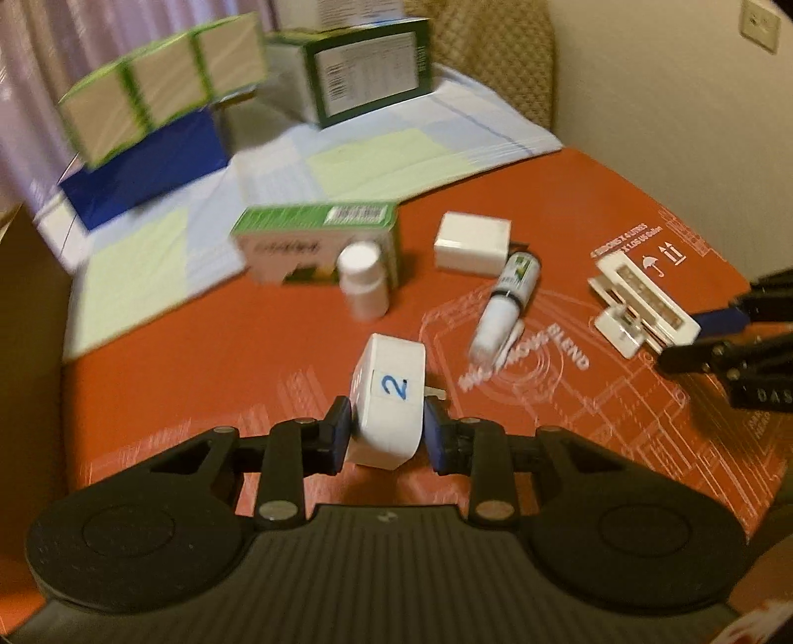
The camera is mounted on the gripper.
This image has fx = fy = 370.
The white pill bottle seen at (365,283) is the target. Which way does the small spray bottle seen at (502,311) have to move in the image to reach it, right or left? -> left
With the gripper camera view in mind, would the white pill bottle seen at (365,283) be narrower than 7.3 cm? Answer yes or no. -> Yes
